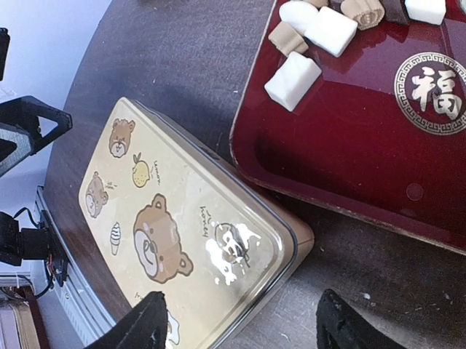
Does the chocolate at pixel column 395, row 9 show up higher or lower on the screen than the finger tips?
Higher
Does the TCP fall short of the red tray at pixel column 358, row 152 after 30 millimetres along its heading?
Yes
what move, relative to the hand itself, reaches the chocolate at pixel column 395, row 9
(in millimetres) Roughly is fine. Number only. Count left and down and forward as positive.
(-96, -137, 76)
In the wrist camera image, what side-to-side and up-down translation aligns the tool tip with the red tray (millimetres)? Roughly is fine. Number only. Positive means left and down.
(-69, -45)
